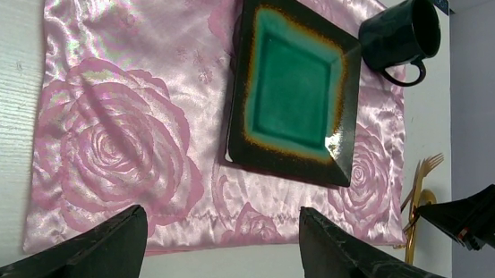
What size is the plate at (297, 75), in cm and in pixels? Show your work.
Physical span ~ 20.8 cm
Edges: (287, 176), (306, 6)
Span in the image = sqrt((306 - 287)**2 + (176 - 6)**2) = 171 px
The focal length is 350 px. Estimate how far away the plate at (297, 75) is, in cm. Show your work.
Depth = focal length * physical span / span in the image = 350 * 20.8 / 171 = 42.6 cm
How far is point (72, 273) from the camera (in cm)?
8.3
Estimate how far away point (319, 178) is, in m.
0.44
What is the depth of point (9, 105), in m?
0.26
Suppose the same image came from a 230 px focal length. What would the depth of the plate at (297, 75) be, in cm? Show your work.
Depth = focal length * physical span / span in the image = 230 * 20.8 / 171 = 28.0 cm
